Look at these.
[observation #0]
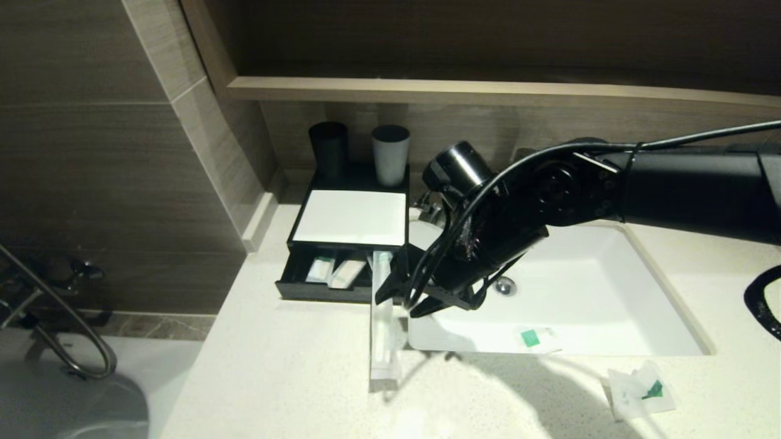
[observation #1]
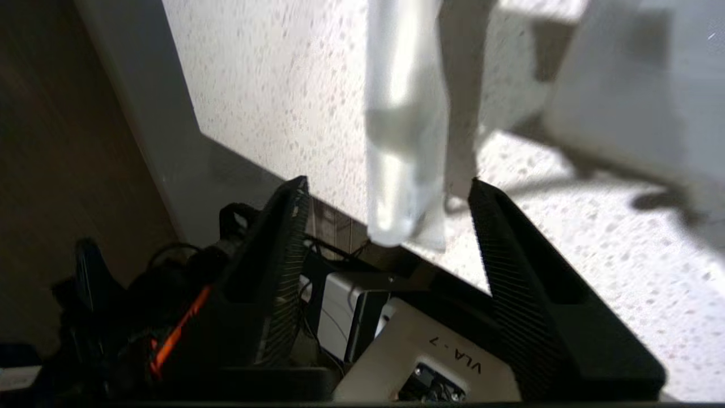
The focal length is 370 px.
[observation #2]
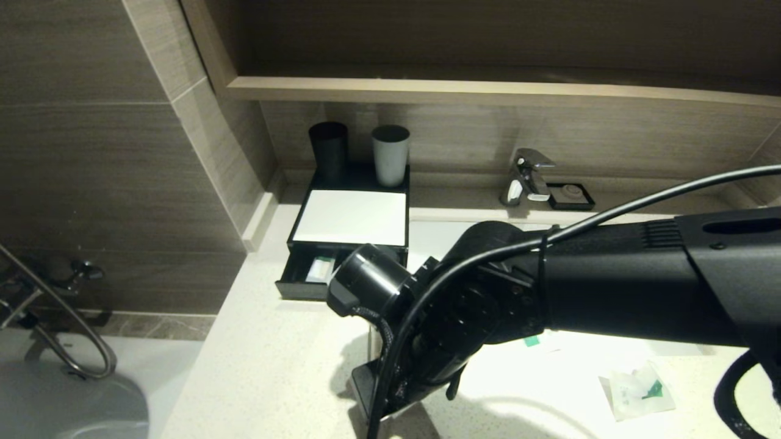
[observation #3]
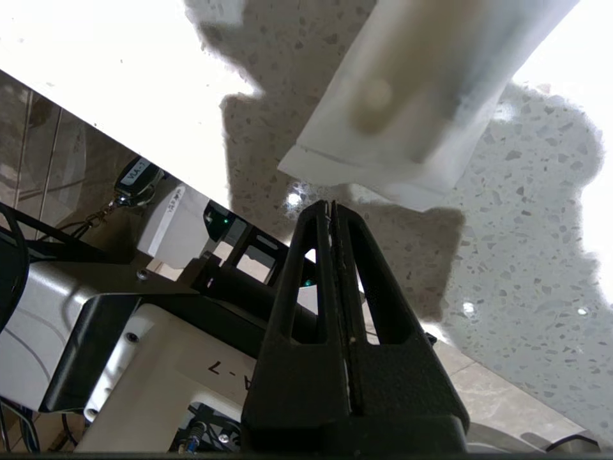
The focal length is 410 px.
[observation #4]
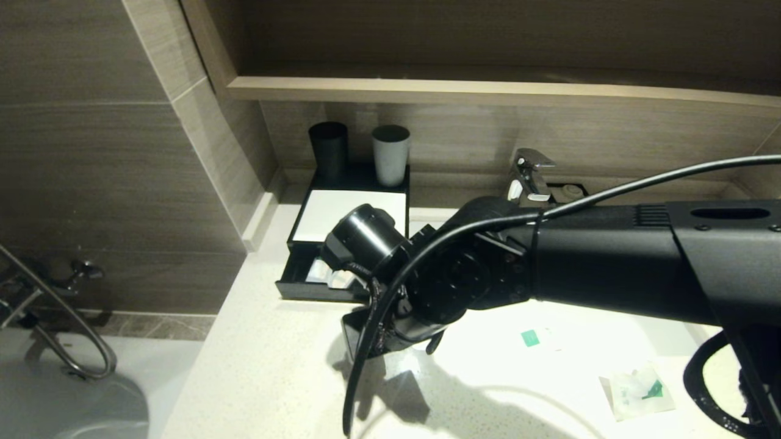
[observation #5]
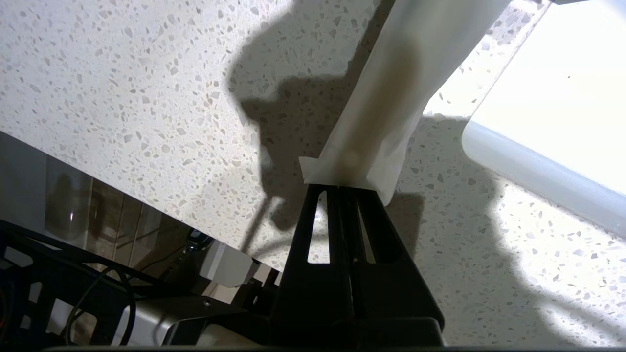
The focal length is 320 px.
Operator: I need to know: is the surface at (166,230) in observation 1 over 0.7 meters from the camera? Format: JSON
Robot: {"value": true}
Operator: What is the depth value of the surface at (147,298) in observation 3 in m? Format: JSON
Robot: {"value_m": 0.330}
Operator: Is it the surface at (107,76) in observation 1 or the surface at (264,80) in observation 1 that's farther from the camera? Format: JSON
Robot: {"value": "surface at (107,76) in observation 1"}
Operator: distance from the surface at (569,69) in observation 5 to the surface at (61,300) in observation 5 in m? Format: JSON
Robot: {"value_m": 0.489}
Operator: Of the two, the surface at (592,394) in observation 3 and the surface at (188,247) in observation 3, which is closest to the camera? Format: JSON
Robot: {"value": "surface at (592,394) in observation 3"}
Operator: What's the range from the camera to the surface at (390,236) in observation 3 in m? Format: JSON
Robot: {"value_m": 0.171}
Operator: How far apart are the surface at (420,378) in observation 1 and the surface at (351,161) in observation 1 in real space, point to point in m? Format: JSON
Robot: {"value_m": 0.257}
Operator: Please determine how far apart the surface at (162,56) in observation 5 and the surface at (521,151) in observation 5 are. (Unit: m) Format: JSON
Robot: {"value_m": 0.202}
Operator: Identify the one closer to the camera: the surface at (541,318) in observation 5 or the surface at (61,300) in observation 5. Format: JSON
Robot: {"value": "surface at (541,318) in observation 5"}
